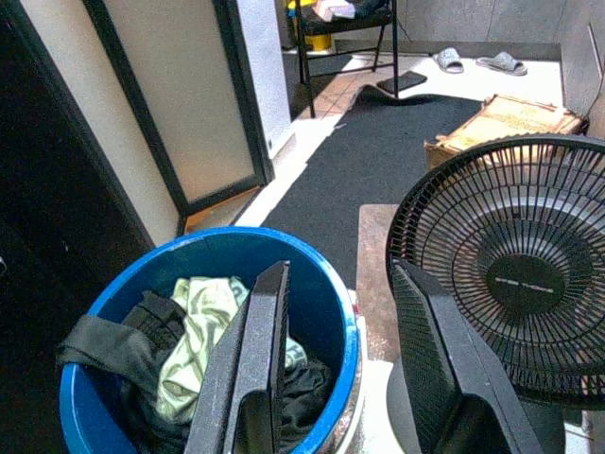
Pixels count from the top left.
Looking at the surface at (530, 336) and the surface at (204, 38), the one further back is the surface at (204, 38).
Between the surface at (86, 235) and the surface at (543, 148), the one that lies farther from the camera is the surface at (86, 235).
In camera coordinates, the surface at (92, 77) has a depth of 33.4 inches.
The surface at (354, 320) lies at roughly 15.7 inches from the camera.
The real-world distance between the surface at (92, 77) and the surface at (365, 274) is approximately 31.7 inches.
The distance from the camera to the surface at (365, 274) is 41.0 inches.
